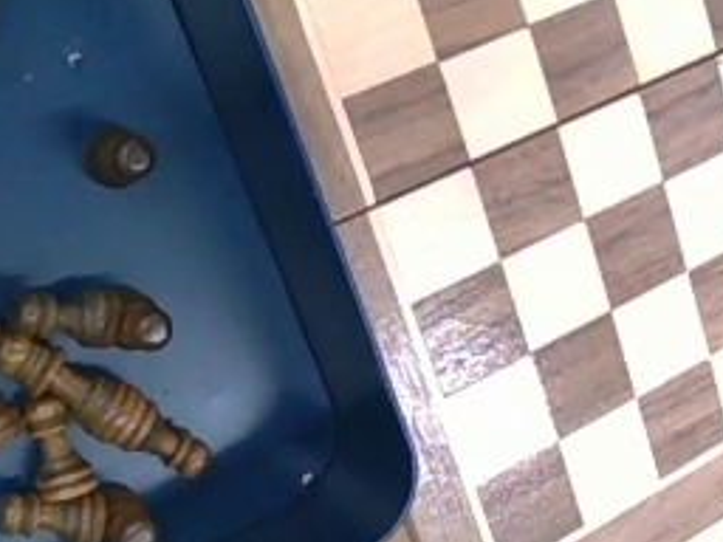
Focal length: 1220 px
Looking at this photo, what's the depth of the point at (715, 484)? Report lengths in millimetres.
The depth is 391 mm.

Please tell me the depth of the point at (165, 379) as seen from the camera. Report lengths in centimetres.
Approximately 33.4 cm.

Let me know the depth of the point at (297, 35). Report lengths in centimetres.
The depth is 32.0 cm.

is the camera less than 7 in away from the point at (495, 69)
Nope

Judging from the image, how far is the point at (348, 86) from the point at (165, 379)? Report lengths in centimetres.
The distance is about 9.3 cm.

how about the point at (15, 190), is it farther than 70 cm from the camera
Nope

